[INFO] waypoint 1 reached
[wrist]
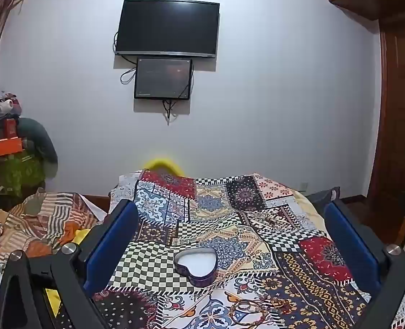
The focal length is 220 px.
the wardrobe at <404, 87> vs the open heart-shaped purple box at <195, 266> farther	The wardrobe
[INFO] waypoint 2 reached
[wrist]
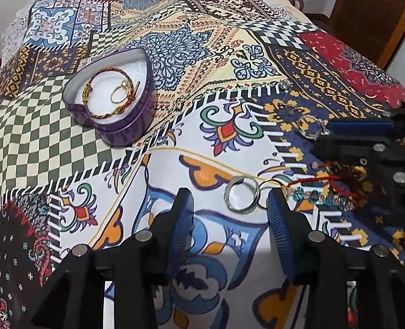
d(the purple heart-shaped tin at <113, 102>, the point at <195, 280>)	0.5 feet
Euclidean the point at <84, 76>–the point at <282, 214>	0.7 feet
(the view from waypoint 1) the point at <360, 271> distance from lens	0.2 feet
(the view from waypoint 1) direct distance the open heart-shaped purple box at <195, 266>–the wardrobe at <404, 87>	7.2 feet
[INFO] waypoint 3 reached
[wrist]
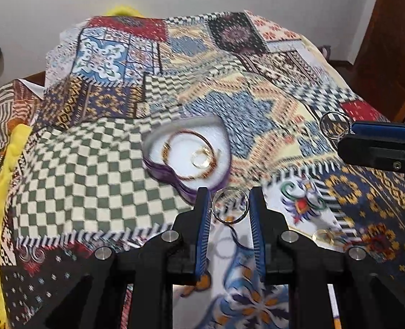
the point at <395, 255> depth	0.4 feet
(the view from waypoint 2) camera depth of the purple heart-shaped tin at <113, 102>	0.6 feet
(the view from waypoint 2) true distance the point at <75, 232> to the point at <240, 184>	0.4 feet
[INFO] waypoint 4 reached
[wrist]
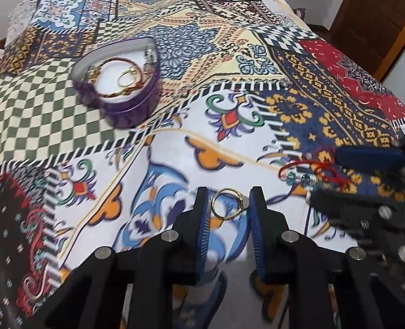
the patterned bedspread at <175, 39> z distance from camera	0.9 feet
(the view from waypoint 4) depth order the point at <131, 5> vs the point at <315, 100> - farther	The point at <131, 5>
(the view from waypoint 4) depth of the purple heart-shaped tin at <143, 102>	0.6 feet
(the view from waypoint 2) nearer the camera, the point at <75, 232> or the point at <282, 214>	The point at <282, 214>
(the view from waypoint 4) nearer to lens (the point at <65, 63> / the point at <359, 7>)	The point at <65, 63>
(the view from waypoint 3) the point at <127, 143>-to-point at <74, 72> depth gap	0.3 feet
